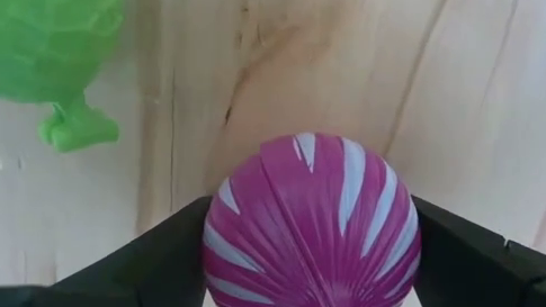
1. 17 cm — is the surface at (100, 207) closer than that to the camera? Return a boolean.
True
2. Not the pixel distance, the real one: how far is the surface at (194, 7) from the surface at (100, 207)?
Somewhere around 6.4 cm.
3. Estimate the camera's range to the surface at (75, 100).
About 7.4 cm.
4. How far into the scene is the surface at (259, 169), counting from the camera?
Its depth is about 8.0 cm.
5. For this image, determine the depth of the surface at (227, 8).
The camera is 9.4 cm from the surface at (227, 8).
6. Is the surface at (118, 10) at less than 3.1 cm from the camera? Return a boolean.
False
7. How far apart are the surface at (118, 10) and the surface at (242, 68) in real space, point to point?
Looks like 3.6 cm.
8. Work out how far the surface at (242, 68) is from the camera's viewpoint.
Roughly 9.9 cm from the viewpoint.
